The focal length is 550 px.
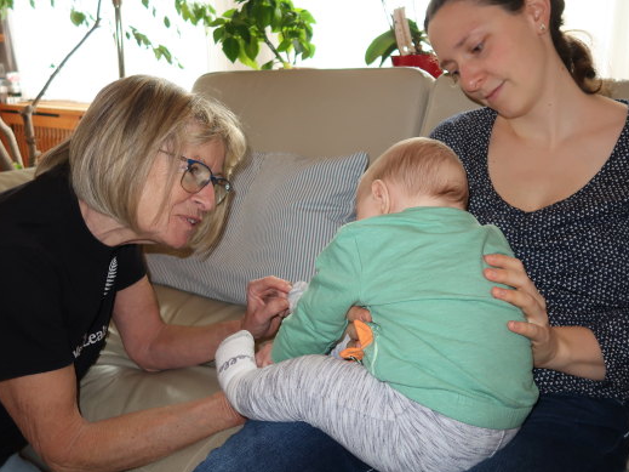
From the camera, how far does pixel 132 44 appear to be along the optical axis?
4.05 m

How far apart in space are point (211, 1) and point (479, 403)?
3.42 m

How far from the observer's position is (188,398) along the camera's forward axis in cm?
127

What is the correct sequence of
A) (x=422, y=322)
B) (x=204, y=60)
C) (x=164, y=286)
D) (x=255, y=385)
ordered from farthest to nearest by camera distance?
(x=204, y=60) → (x=164, y=286) → (x=255, y=385) → (x=422, y=322)

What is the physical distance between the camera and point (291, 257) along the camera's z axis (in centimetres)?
152

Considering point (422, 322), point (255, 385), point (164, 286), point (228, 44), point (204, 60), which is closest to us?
point (422, 322)

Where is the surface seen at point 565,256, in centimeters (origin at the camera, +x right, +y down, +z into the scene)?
(47, 4, 102)

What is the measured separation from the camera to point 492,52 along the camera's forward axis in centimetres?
109

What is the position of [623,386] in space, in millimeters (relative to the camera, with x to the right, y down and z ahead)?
(554, 269, 973)

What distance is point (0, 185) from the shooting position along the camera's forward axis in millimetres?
1646

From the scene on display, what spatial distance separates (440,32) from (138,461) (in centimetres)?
103

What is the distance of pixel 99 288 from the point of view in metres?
1.13

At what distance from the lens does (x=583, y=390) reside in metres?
1.00

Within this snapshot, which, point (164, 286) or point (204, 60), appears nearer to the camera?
point (164, 286)

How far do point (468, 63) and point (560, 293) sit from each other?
49 centimetres

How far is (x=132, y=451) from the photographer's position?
1013 millimetres

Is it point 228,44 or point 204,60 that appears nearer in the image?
point 228,44

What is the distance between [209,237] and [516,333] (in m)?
0.83

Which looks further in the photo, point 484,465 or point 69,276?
point 69,276

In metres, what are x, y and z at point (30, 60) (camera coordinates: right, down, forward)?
(-2.36, -1.47, 4.71)

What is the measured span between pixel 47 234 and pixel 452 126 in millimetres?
898

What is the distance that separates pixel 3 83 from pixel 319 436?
4935 millimetres

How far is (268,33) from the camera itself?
3.28 metres
